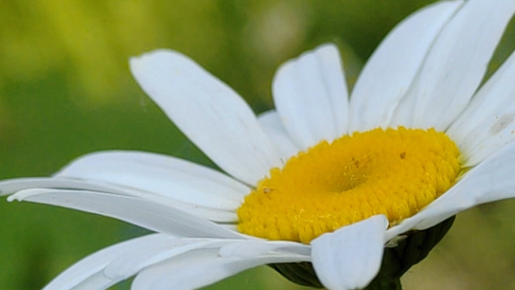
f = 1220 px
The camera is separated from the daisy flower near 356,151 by 8.7 cm.
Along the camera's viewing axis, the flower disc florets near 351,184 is 8.2 cm out.
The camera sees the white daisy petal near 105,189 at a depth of 8.1 cm.
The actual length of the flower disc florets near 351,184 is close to 1.5 cm.
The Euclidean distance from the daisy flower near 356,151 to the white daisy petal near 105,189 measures 1.8 cm.
